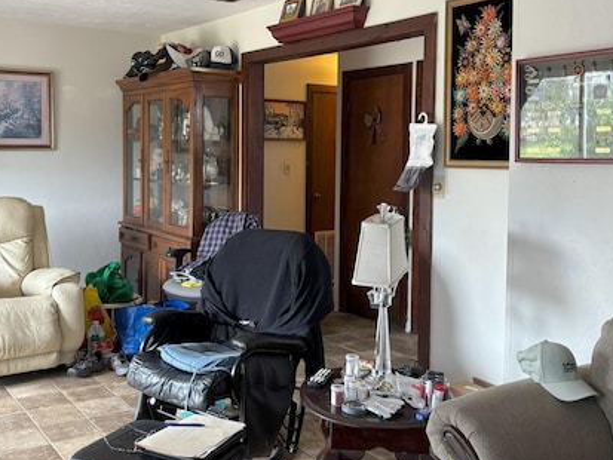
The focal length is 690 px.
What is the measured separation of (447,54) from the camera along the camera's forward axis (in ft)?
10.7

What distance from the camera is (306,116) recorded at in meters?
5.69

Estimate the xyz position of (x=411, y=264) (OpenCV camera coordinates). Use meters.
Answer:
(0.69, 0.23, 4.61)

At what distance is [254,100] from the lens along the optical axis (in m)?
4.92

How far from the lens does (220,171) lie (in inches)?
199

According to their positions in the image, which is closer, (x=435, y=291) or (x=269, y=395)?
(x=269, y=395)

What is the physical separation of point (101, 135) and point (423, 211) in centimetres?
326

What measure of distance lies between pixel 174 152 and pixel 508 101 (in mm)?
2772

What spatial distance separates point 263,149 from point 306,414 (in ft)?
7.04

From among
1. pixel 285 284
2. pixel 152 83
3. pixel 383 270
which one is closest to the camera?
pixel 383 270

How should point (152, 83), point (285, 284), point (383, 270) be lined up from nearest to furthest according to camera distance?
1. point (383, 270)
2. point (285, 284)
3. point (152, 83)

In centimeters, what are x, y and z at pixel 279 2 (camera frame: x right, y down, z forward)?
(-18, -149, 447)

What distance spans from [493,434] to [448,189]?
66.0 inches

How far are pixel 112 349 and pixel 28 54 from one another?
2442mm

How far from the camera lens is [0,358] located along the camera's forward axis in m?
3.89

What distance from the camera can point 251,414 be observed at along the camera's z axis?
283cm

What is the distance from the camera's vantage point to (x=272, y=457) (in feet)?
9.95

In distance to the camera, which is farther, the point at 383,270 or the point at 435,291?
the point at 435,291

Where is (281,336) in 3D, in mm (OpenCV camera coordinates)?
(-109, 452, 3001)

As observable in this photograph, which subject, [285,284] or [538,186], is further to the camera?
[285,284]

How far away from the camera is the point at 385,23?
11.9ft

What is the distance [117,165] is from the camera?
229 inches

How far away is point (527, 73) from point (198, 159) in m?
2.69
